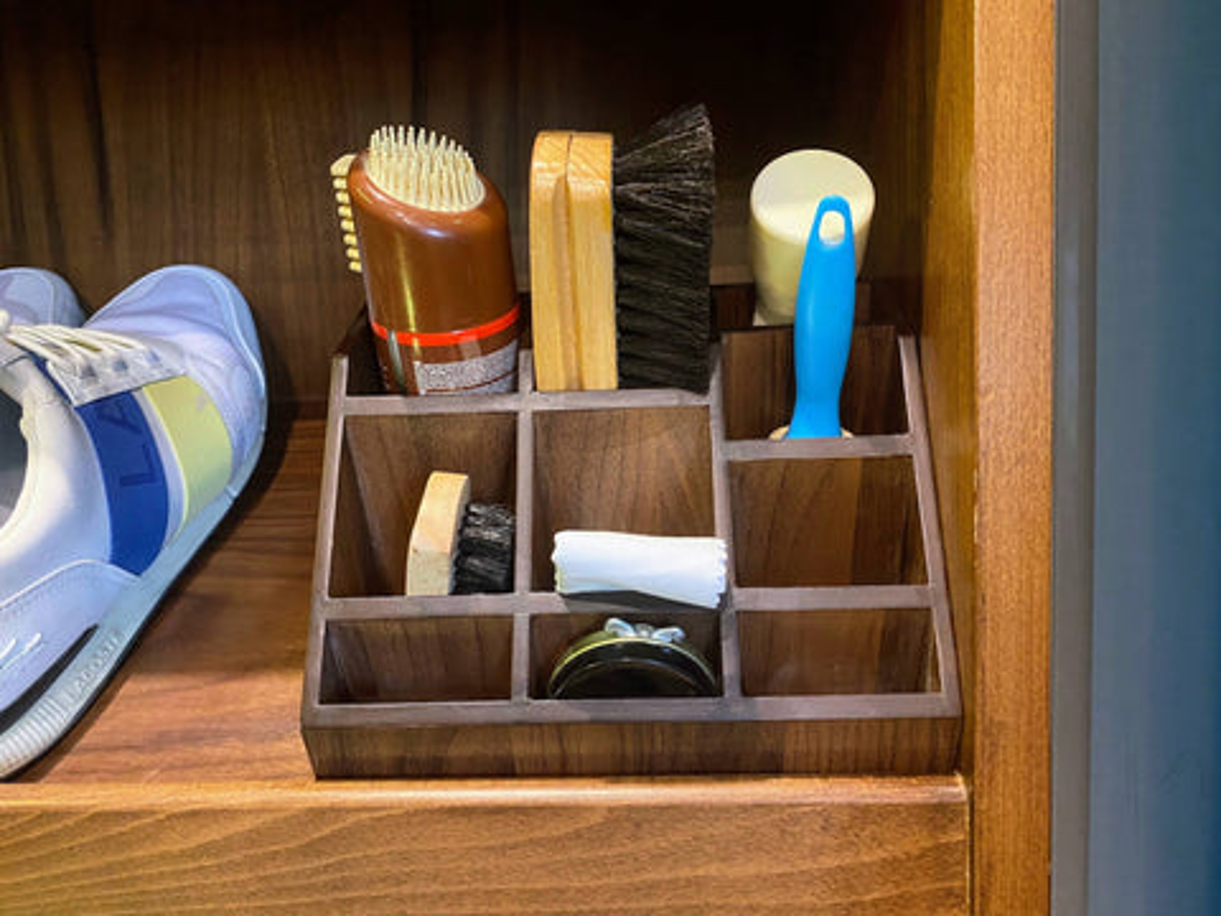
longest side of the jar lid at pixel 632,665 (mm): 73
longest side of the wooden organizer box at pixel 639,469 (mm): 312
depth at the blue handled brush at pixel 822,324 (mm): 889
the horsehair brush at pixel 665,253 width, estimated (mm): 47
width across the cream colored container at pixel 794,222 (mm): 65
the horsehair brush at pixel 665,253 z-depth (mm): 879
